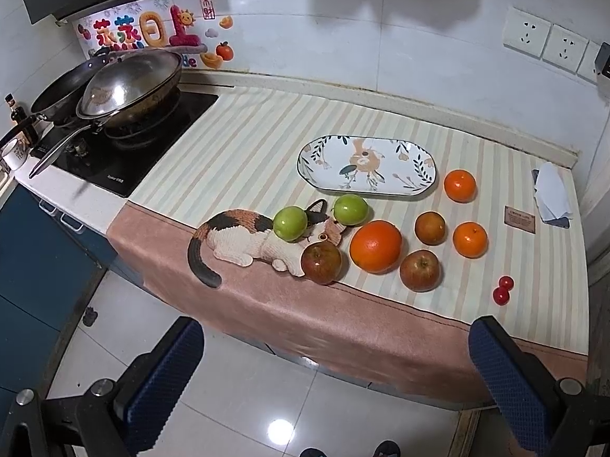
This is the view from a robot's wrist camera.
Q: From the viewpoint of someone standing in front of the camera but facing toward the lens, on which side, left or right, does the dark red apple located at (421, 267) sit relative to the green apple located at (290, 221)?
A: left
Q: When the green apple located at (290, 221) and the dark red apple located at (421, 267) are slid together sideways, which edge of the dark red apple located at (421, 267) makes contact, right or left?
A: left
